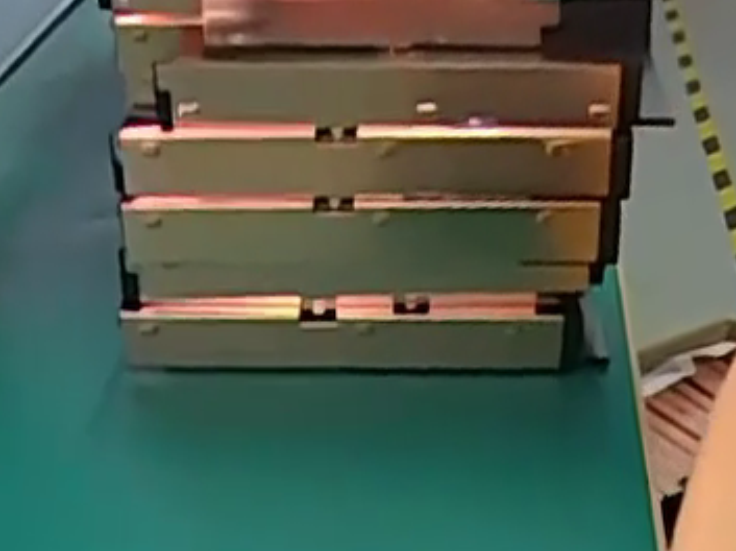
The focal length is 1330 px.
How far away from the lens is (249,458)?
20.49 inches

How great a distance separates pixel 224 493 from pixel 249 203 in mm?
130

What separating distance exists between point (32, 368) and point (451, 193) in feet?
0.597

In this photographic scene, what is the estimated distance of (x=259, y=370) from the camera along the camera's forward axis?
50.8 centimetres

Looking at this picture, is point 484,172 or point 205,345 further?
point 205,345

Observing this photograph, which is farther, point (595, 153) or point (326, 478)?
point (326, 478)

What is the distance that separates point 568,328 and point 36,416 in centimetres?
20.5

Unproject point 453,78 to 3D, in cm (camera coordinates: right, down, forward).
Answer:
(2.8, -6.4, 42.9)

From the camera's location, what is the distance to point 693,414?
4.656 feet

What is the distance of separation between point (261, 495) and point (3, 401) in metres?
0.106

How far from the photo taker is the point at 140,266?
18.93 inches

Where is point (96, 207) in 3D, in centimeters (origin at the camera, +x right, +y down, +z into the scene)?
(-12.3, -3.1, 60.5)

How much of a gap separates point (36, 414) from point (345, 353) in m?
0.121

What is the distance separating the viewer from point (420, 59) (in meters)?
0.513

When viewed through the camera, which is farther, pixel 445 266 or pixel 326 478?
pixel 326 478

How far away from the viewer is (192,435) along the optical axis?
51.7cm

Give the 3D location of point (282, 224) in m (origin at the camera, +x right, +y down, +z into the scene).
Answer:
(-0.030, -0.018, 0.464)

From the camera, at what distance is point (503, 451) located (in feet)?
1.712

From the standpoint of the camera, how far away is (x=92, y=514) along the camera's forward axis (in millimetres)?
522

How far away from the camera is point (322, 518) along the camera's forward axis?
1.740ft

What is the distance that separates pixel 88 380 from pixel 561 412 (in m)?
0.182
